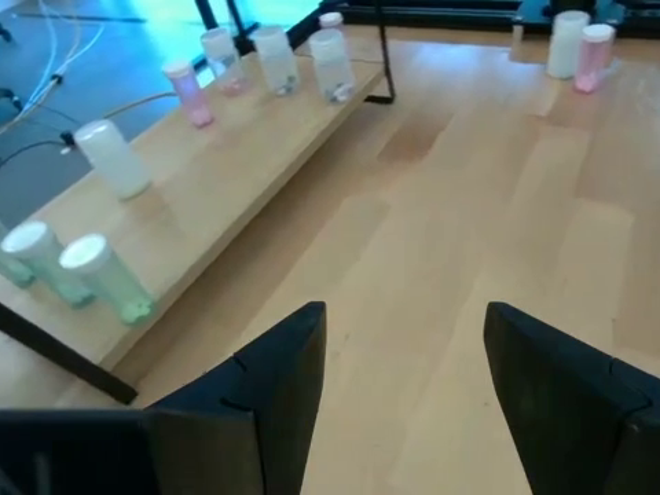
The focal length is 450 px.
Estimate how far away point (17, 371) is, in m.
0.333
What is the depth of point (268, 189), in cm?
37.4
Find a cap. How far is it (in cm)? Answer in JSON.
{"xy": [32, 238], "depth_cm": 27.4}
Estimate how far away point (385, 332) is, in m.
0.311
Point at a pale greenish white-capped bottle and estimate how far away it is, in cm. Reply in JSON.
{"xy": [90, 259], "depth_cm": 25.1}
